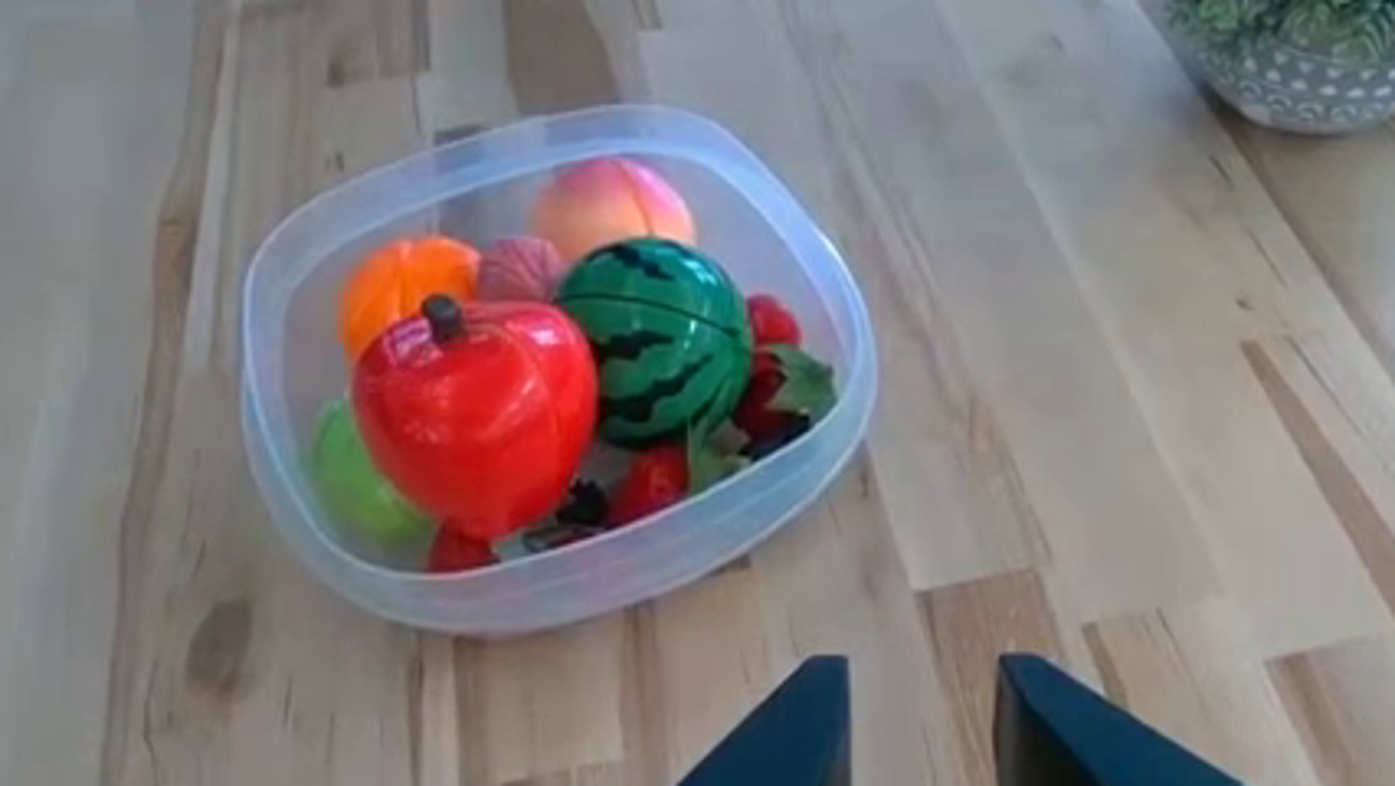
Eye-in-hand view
From the image, the width of the tupperware at pixel x=463, y=188 is estimated at 17.3cm.
The estimated width of the red apple at pixel x=476, y=378 is 5.6cm.
In this image, the depth of the tupperware at pixel x=463, y=188 is roughly 34.9cm.
